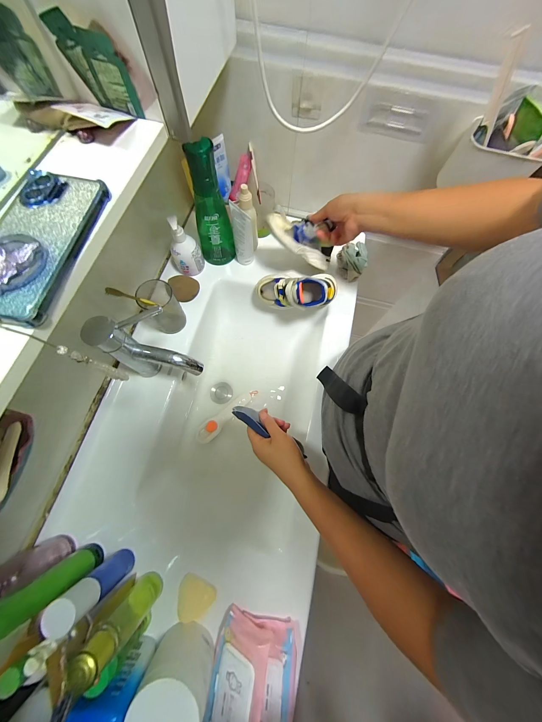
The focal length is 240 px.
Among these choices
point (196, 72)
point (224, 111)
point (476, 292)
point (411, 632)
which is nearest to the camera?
point (476, 292)

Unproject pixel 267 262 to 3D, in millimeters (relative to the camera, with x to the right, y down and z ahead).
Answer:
(-9, -256, 622)

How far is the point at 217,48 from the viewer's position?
15.83 inches

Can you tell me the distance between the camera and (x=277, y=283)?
0.55 meters

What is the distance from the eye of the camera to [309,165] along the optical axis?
20.31 inches

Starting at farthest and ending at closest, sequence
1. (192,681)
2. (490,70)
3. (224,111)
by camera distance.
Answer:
1. (224,111)
2. (490,70)
3. (192,681)

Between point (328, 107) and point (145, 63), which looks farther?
point (328, 107)

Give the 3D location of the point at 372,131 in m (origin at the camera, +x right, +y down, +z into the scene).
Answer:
(0.191, -0.433, 0.453)

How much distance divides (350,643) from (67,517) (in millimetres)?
704

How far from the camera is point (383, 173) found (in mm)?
513

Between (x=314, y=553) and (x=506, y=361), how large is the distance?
47.9cm

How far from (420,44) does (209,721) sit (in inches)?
40.16

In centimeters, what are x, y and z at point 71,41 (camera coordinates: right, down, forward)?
(-19.9, -31.9, 24.0)

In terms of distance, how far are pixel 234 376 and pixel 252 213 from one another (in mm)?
390

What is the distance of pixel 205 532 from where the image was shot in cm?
43.1

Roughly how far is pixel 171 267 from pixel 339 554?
63.9 cm

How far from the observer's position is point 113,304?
46.8cm

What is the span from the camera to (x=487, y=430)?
138 millimetres

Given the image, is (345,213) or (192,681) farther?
(345,213)

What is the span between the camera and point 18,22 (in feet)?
0.78

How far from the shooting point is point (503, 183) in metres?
0.31

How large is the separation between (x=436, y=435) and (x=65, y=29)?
483 millimetres
